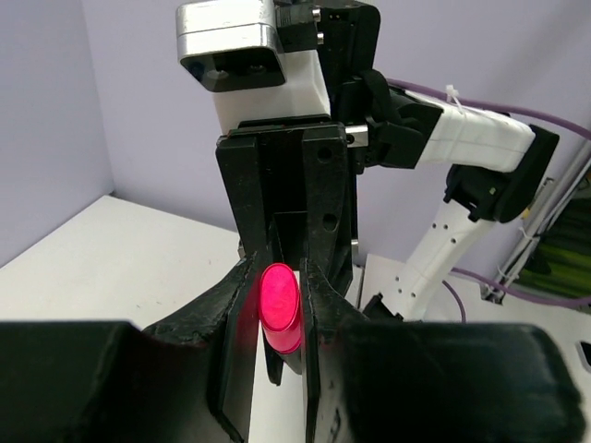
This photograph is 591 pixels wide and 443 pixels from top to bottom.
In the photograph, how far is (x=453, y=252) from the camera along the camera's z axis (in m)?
0.500

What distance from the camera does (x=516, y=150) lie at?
0.396m

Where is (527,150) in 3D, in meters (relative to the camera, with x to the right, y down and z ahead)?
(0.261, -0.083, 0.404)

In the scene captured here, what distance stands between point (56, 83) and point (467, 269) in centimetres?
97.7

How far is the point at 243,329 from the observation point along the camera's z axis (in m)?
0.076

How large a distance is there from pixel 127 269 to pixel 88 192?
292 millimetres

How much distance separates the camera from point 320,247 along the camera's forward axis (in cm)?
16.9

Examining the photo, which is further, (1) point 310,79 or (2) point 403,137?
(2) point 403,137

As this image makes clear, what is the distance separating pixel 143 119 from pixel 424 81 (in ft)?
2.039

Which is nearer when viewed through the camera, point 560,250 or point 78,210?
point 78,210

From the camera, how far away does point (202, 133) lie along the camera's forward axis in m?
0.828

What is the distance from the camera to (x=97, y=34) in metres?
0.756

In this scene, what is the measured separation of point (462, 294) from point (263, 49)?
2.571 feet

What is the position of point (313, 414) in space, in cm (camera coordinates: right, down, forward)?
(0.1, 1.5, 2.9)

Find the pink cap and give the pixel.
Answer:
(279, 307)

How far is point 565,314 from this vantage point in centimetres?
80.0

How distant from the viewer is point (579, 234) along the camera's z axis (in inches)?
100.44
